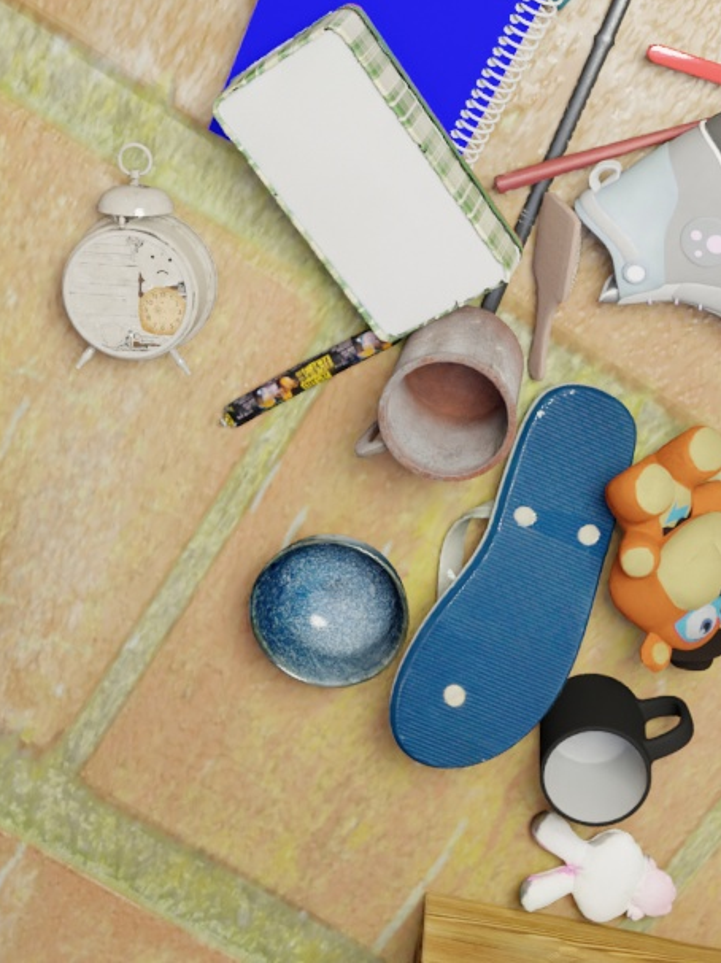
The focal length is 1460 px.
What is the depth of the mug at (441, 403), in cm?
98.6
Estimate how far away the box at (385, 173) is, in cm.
95.0
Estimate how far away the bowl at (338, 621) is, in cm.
105.7
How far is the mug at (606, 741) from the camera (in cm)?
105.5
